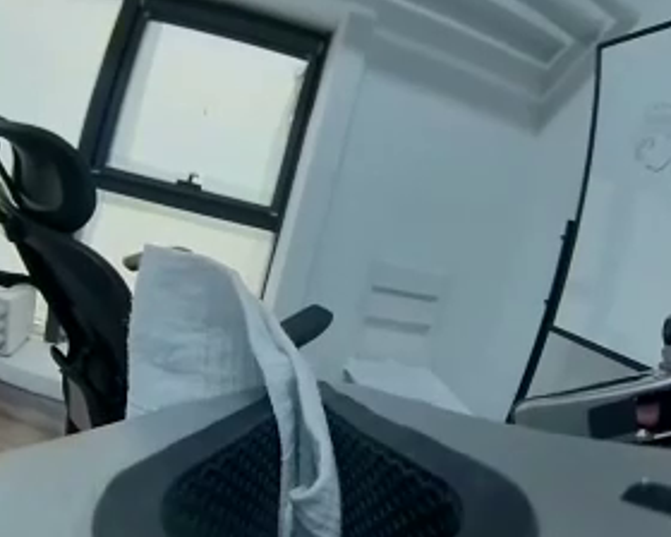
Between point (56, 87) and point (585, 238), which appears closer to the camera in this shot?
point (585, 238)

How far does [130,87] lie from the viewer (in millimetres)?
1278

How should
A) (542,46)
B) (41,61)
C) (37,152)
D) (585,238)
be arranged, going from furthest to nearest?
(542,46)
(41,61)
(585,238)
(37,152)

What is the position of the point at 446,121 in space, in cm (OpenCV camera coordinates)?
(47.2, -59.2, 139.2)

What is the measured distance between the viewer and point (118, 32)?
113.7 centimetres

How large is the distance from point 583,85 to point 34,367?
2525 millimetres

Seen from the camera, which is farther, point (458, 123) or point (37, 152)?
point (458, 123)

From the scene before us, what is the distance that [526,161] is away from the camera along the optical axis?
5.024 feet

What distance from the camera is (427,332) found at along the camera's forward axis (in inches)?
61.21

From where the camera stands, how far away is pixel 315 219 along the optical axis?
51.79 inches

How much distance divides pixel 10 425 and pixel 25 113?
1282 mm

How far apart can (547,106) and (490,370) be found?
123.9 cm

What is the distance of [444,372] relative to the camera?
1622mm

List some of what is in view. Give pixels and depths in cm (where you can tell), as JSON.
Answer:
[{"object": "chair", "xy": [58, 274], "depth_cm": 42.9}, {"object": "clothing", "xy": [192, 334]}]

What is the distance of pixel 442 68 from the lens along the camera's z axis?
4.401 ft

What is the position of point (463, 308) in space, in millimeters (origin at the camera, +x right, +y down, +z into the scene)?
(558, 179, 1578)

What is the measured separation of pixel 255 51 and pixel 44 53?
38.65 inches

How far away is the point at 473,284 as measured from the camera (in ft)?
5.142
